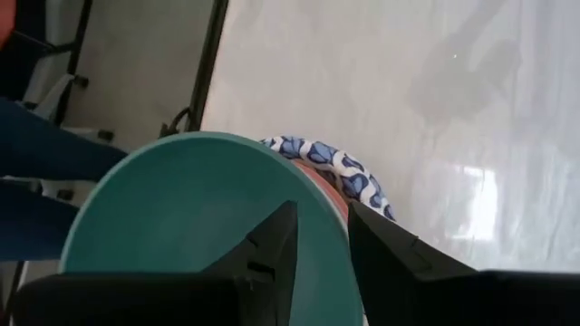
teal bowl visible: yes
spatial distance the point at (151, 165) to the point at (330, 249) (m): 0.110
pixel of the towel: not in view
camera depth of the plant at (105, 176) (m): no plant in view
